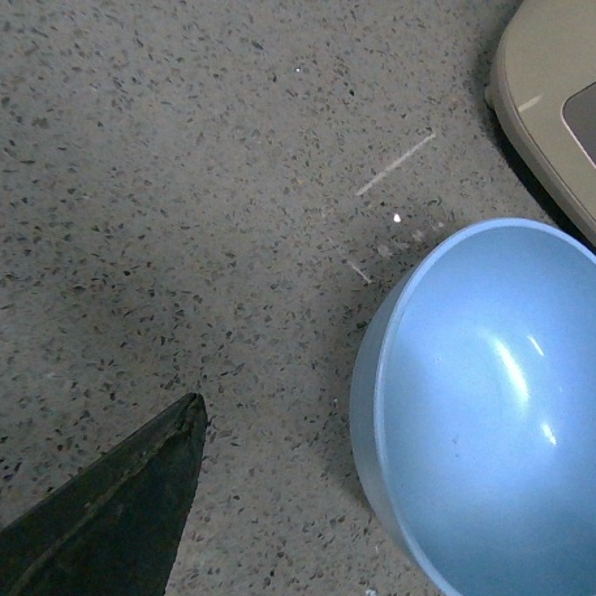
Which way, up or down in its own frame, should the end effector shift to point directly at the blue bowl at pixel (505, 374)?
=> Down.
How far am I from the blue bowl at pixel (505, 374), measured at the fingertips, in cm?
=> 14.7 cm.
